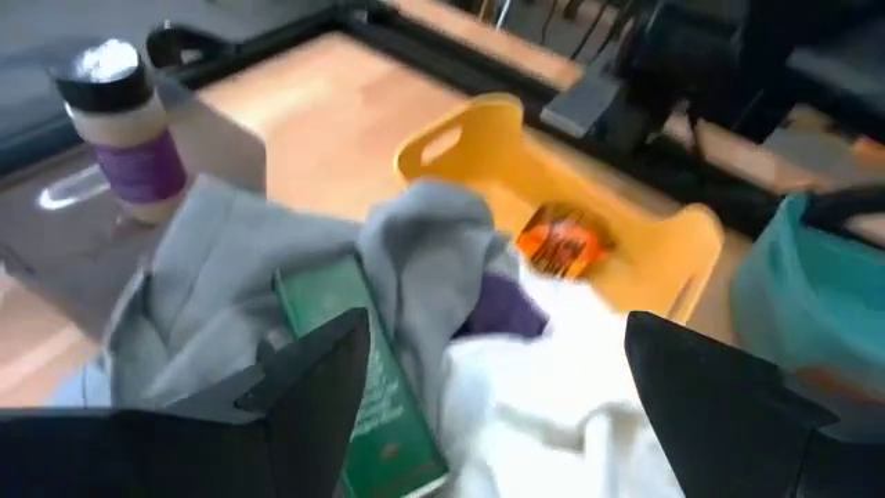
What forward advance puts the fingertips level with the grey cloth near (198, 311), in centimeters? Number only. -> 3.7
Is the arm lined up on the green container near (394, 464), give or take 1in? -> No
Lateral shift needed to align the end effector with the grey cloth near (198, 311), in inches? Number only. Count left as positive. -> 3.7
